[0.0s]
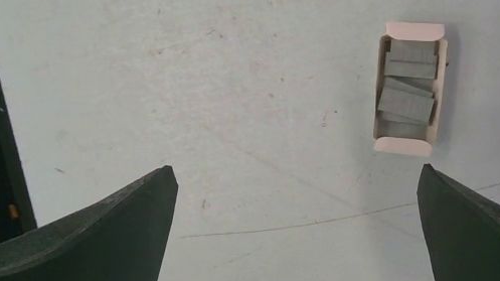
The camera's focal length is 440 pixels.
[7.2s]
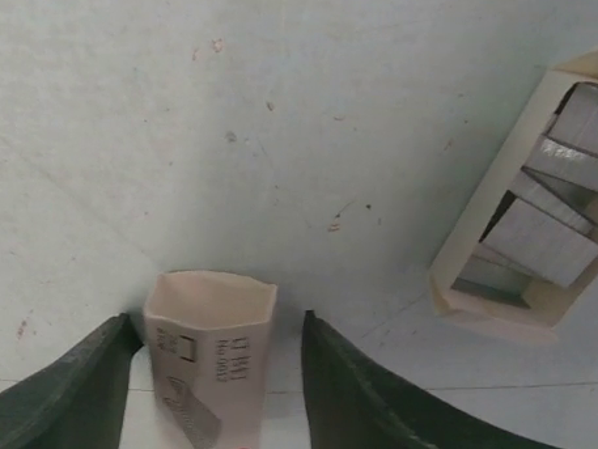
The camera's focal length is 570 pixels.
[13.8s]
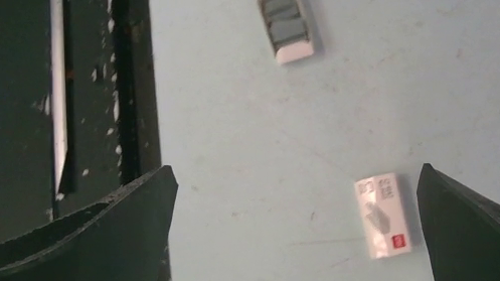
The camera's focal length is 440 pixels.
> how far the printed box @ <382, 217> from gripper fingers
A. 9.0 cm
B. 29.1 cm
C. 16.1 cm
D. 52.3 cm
C
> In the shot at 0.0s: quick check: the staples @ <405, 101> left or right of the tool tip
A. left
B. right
B
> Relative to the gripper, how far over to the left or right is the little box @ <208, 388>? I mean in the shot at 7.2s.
Left 0.1 cm
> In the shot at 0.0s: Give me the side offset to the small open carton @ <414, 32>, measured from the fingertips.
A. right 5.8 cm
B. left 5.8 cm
A
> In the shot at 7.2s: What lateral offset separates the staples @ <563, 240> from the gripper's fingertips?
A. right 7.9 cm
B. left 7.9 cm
A
